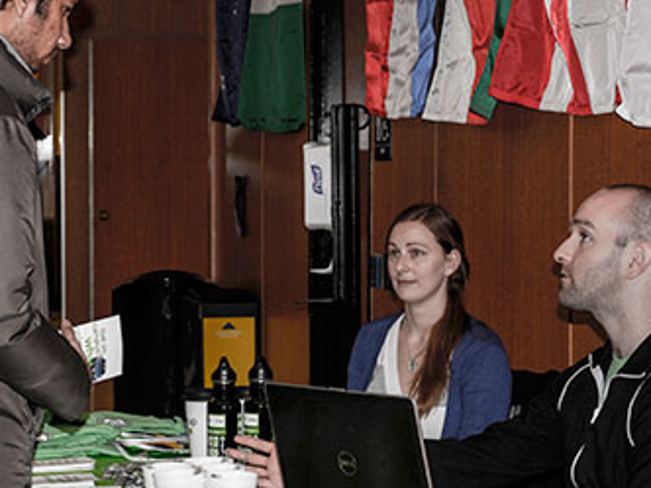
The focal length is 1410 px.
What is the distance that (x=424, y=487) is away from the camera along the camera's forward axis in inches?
87.6

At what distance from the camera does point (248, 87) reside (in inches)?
277

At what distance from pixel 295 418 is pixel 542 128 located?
2.05m

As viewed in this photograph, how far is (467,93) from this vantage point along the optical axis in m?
4.50

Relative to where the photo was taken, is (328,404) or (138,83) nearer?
(328,404)

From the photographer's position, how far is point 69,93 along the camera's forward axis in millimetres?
8984

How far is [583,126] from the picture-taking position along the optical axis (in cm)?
402

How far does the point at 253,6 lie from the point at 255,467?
451cm

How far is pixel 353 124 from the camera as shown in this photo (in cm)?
523

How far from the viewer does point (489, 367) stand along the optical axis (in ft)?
11.4

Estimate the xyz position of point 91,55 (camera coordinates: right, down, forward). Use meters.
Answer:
(-1.49, -1.20, 8.95)

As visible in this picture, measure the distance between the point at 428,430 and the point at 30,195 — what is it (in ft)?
5.68

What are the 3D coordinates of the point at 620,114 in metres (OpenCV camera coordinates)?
(0.74, -0.33, 3.66)

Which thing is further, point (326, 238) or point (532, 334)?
point (326, 238)

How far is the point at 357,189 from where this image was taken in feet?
18.5

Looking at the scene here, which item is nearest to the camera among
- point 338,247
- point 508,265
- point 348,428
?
point 348,428

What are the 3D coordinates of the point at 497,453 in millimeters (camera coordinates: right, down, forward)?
(353, 433, 2940)

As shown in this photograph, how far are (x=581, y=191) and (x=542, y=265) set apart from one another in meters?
0.33

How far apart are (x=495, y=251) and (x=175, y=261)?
15.6 ft

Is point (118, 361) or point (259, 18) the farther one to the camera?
point (259, 18)

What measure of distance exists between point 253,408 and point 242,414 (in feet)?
0.09

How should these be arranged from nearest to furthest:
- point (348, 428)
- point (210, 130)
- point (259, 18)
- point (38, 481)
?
point (348, 428)
point (38, 481)
point (259, 18)
point (210, 130)

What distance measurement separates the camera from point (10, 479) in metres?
2.08
